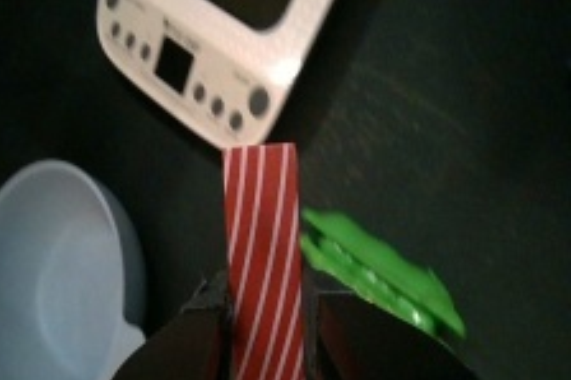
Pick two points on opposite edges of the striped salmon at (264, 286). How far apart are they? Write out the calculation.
Actual span ~ 2.3 cm
Edges: (230, 288), (301, 285)
Apparent span = sqrt((301 - 230)**2 + (288 - 285)**2) = 71 px
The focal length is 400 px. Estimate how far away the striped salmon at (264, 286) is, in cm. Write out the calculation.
Depth = focal length * actual span / apparent span = 400 * 2.3 / 71 = 13.0 cm
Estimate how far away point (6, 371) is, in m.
0.281
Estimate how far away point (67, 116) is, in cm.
32.8
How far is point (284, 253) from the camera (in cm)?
12.9
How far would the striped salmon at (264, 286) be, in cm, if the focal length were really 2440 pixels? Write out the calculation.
Depth = focal length * actual span / apparent span = 2440 * 2.3 / 71 = 79.0 cm
